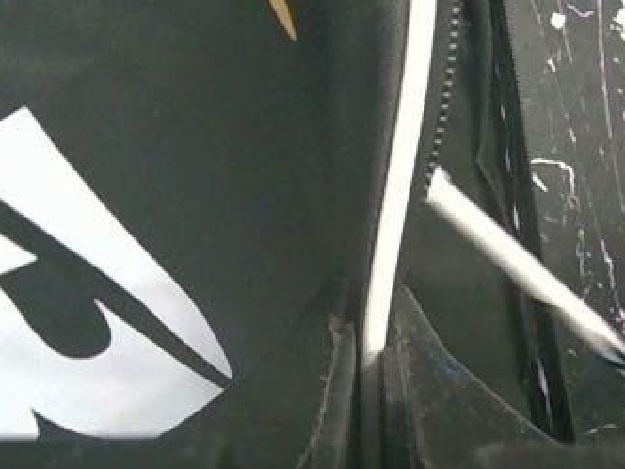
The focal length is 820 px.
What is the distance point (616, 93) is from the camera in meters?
0.333

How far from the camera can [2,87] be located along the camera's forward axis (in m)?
0.247

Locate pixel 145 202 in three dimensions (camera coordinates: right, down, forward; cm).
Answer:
(-5.4, -1.1, 27.3)

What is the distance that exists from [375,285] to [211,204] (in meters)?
0.172

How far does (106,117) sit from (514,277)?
6.54 inches

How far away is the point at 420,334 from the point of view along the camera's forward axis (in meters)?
0.113

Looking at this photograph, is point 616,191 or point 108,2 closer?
point 108,2

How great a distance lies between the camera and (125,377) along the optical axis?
285 millimetres

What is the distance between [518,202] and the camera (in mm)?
327

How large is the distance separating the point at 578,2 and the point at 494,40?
4.3 centimetres

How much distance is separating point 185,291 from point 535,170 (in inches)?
5.77

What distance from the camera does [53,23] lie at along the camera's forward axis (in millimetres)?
248

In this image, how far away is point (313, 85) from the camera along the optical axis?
28.5 centimetres

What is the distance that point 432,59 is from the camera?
10.7 centimetres

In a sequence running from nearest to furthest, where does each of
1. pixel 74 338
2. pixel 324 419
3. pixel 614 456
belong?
pixel 614 456 → pixel 324 419 → pixel 74 338

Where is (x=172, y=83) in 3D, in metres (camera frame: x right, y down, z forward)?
(-0.045, -0.049, 0.268)

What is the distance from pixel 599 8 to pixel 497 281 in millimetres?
119

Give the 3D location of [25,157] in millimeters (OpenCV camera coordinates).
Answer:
(-86, -24, 255)

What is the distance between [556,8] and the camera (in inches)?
12.24

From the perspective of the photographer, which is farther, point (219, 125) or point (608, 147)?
point (608, 147)

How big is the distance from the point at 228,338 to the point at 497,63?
0.144 m

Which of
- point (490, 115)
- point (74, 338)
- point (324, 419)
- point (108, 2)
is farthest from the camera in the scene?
point (490, 115)

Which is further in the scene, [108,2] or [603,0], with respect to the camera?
[603,0]
